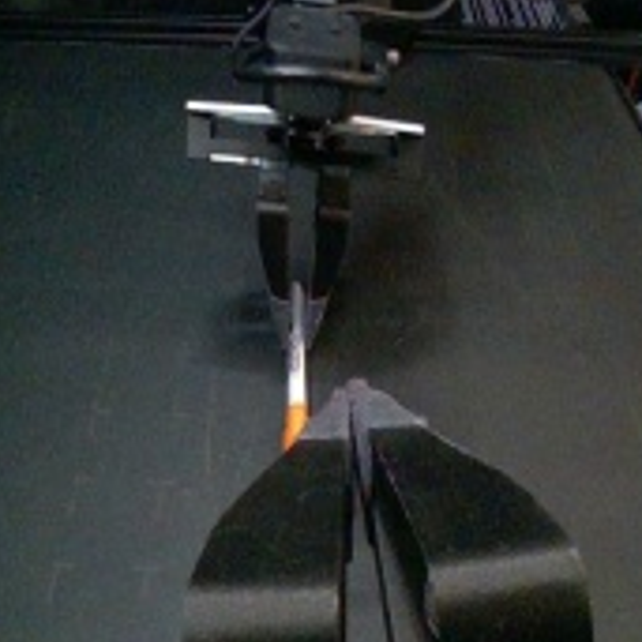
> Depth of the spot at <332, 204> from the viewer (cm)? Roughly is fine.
36cm
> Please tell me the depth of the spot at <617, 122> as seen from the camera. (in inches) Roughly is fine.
23in
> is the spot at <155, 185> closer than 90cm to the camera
yes
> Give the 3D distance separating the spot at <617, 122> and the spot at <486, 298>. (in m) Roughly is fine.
0.26m
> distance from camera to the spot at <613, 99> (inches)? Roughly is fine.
24in
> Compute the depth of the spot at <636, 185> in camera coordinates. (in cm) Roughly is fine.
52cm
